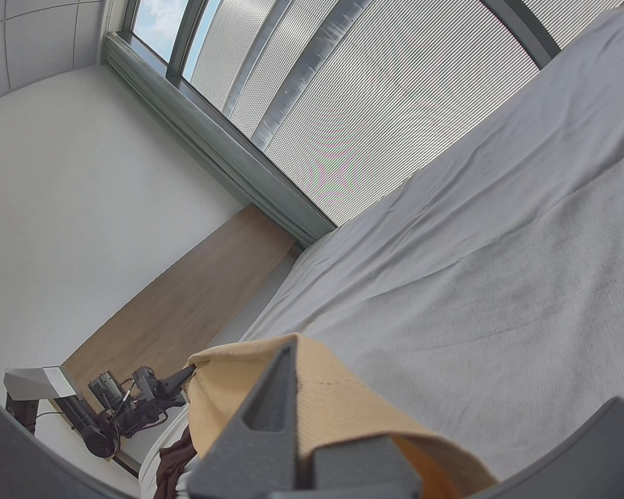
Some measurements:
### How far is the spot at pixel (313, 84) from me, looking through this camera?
95.2 centimeters

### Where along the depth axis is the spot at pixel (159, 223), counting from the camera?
109.6 centimeters

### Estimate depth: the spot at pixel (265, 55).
93.1 centimeters

